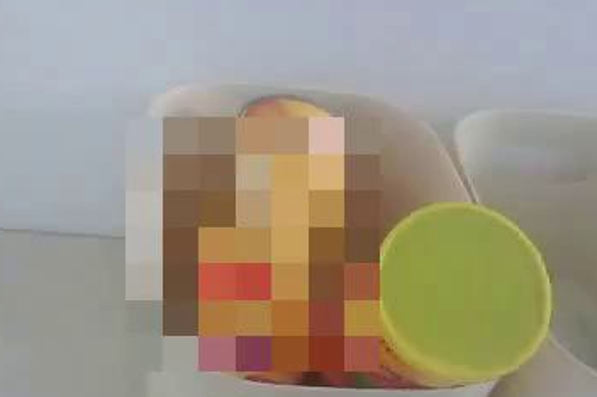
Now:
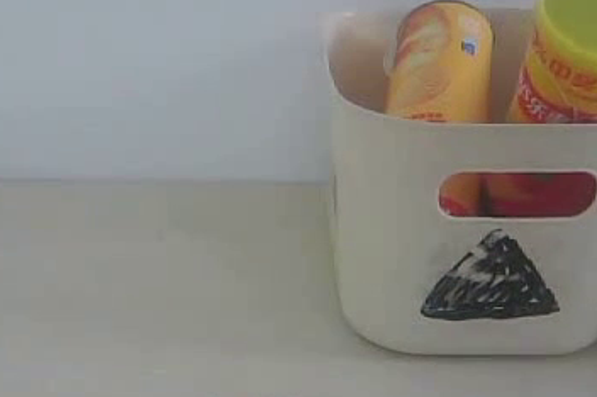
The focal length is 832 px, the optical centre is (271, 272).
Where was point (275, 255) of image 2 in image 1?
[85, 370]
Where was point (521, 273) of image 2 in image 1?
out of view
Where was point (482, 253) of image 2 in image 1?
out of view
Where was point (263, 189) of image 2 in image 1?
[82, 254]
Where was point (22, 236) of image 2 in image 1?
out of view
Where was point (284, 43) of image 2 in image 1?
[108, 108]
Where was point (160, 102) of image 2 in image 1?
out of view
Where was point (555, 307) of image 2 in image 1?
out of view
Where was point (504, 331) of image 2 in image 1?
out of view
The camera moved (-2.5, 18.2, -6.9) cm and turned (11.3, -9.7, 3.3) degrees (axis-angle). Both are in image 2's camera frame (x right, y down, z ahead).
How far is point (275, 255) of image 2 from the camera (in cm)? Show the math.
In image 1: (85, 370)
Lens distortion: small
Corrected for the turn = (85, 370) rotated by (-11.3, 9.7, -3.3) degrees = (235, 545)
Shift in y = 545 − 255 = 290 px
Pixels from centre = 545 − 272 = 273 px
Depth = (focal length × move down − pixels from centre × move ahead) ÷ shift = (832 × 18.2 − 273 × (-6.9)) ÷ 290 = (15142.4 − (-1883.7)) ÷ 290 = 17026.1 ÷ 290 = 58.7 cm
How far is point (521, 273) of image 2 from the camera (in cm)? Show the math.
In image 1: out of view, so can't triangulate
Estimated depth ≈ 44.3 cm
